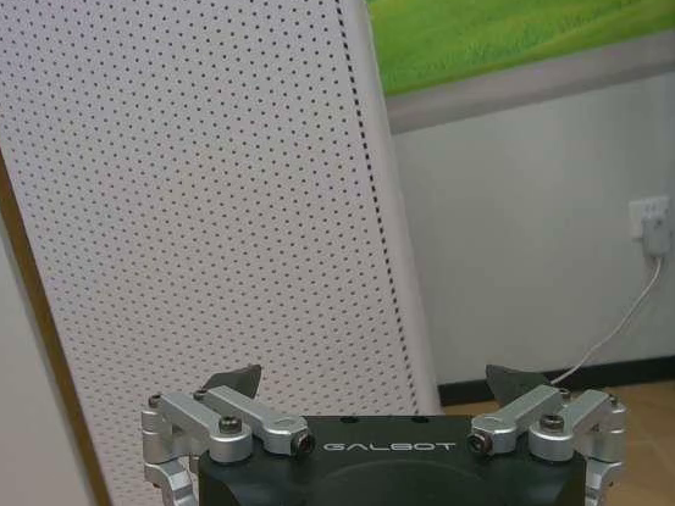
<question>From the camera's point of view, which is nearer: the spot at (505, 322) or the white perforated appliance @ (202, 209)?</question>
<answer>white perforated appliance @ (202, 209)</answer>
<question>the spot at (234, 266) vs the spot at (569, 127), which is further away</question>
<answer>spot at (569, 127)</answer>
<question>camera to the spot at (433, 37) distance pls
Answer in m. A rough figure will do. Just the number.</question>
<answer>1.06</answer>
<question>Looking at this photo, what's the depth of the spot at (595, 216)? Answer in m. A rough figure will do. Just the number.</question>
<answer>1.06</answer>
